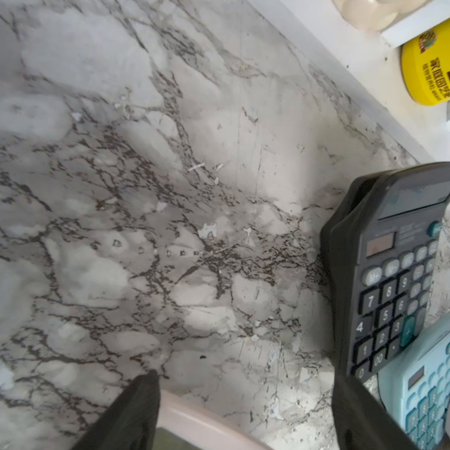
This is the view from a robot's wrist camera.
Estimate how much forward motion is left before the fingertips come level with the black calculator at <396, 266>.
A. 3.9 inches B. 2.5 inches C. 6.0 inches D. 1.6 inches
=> A
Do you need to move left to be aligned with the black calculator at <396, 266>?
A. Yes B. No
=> B
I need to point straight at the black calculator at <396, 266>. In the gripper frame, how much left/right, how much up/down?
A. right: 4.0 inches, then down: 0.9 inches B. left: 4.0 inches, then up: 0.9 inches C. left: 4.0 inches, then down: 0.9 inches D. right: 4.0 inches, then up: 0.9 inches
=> A
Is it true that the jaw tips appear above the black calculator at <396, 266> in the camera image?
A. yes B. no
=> B
